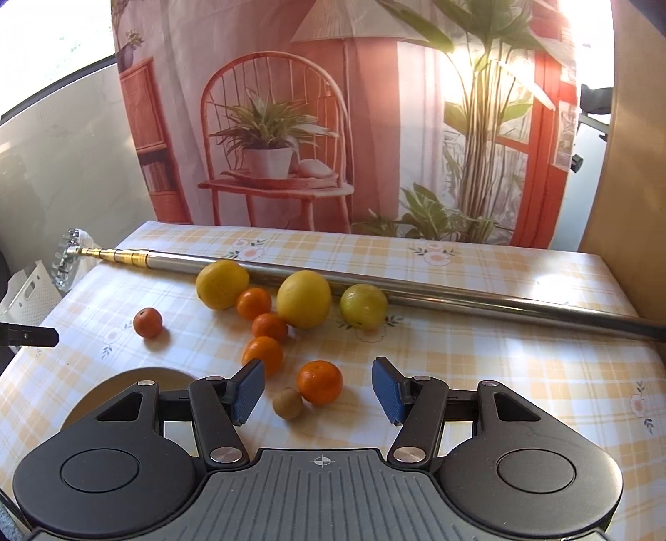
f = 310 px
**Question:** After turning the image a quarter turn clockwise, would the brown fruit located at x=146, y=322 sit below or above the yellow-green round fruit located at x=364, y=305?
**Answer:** Above

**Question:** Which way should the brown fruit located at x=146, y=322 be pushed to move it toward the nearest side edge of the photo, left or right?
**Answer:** Left

